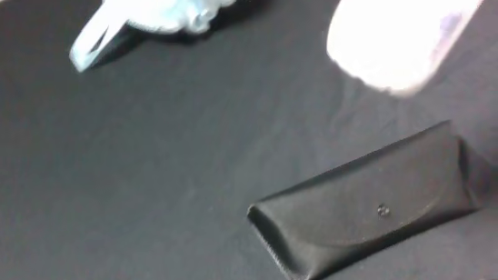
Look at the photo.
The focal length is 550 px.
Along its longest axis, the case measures 18 centimetres.
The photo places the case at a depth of 42 centimetres.
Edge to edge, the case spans 7 centimetres.
